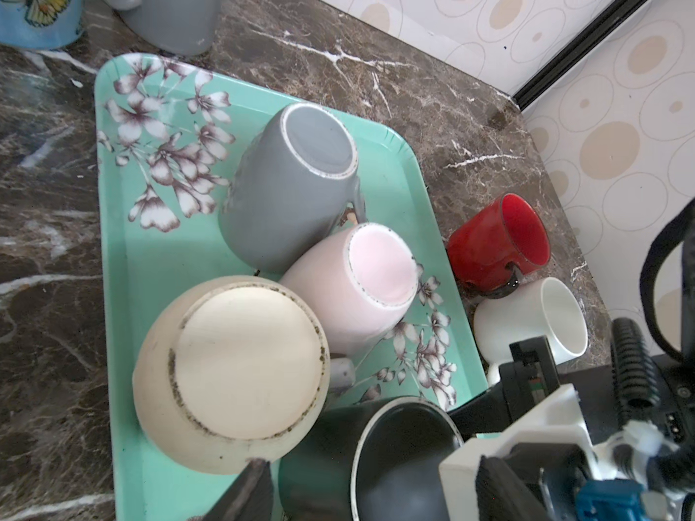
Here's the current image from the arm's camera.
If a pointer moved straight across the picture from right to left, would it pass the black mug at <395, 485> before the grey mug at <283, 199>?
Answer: yes
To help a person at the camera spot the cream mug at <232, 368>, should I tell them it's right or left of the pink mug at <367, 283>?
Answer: left
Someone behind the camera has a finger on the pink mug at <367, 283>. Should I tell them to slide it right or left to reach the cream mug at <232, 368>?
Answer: left
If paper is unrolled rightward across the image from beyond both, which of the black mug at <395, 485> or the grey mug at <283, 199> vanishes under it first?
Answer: the grey mug
